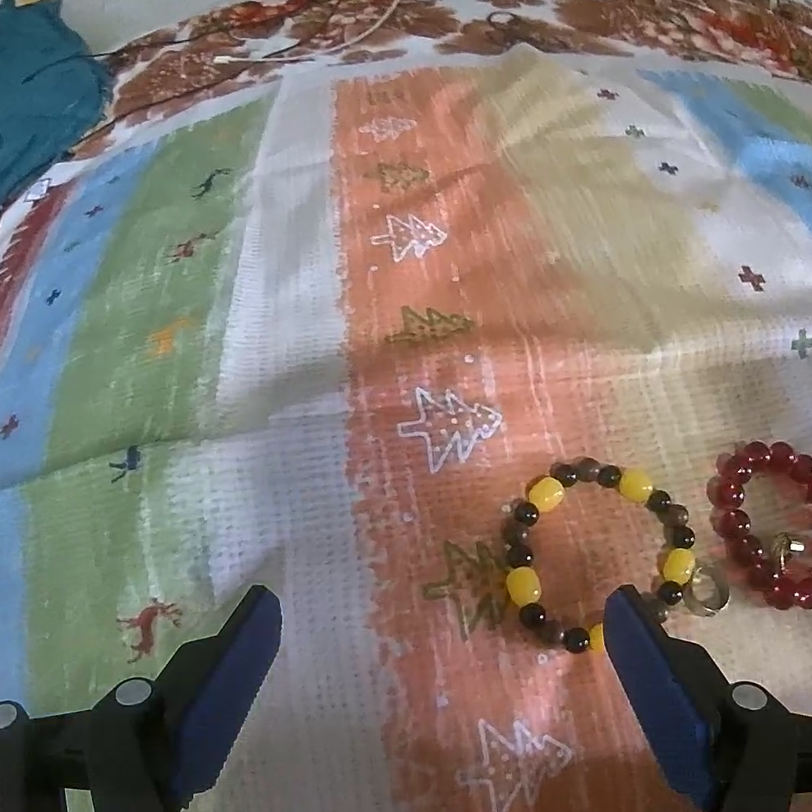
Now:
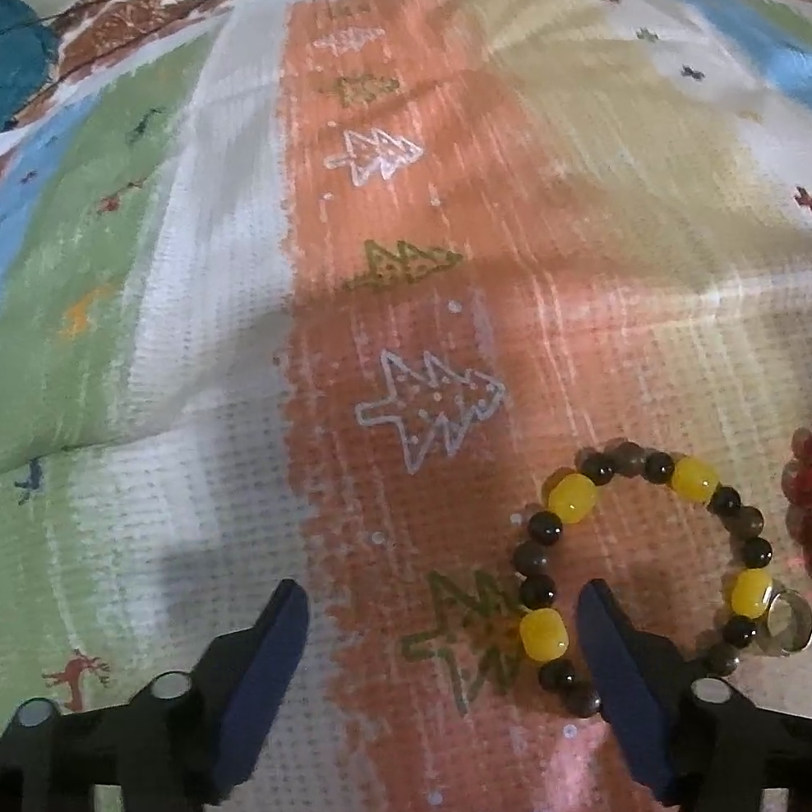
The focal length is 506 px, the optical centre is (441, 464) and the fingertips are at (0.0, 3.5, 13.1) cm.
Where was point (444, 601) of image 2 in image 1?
[454, 561]
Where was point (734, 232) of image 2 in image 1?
[678, 308]
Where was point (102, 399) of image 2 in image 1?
[190, 406]
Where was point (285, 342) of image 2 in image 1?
[346, 376]
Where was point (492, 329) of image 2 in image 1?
[494, 376]
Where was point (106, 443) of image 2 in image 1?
[201, 437]
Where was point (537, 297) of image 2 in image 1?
[527, 354]
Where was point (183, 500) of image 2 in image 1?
[264, 482]
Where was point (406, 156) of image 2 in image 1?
[434, 240]
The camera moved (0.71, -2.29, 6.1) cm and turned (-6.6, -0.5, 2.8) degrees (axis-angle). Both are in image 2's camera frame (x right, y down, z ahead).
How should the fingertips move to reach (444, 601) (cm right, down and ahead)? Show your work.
In image 1: (454, 561)
Lens distortion: small
Without the rotation = (454, 561) rotated by (6.6, 0.5, -2.8) degrees = (461, 501)
Parallax in y = 501 − 601 = -100 px
Pixels from centre = 501 − 464 = 37 px
Depth = (focal length × move down − pixels from centre × move ahead) ÷ parallax = (506 × (-2.29) − 37 × 6.1) ÷ (-100) = (-1158.74 − 225.7) ÷ (-100) = -1384.44 ÷ (-100) = 13.8 cm
Right of the camera = (x − centre x) × depth ÷ focal length = (444 − 441) × 13.8 ÷ 506 = 0.1 cm
Down from the camera = (y − centre y) × depth ÷ focal length = (601 − 464) × 13.8 ÷ 506 = 3.7 cm
Offset = (right, down, depth) − fingertips = (0.1, 3.7, 13.8) − (0.0, 3.5, 13.1) = (0.1, 0.2, 0.7) cm
Would the fingertips close on that exact spot? maybe
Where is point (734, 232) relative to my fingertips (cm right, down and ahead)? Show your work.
In image 1: (678, 308)
Lens distortion: too large to triangulate
Estimated depth ≈ 15.9 cm
Right of the camera ≈ 11.5 cm
Down from the camera ≈ -9.1 cm
Offset = (right, down, depth) − fingertips = (11.5, -9.1, 15.9) − (0.0, 3.5, 13.1) = (11.5, -12.6, 2.8) cm
Would the fingertips close on that exact spot? no
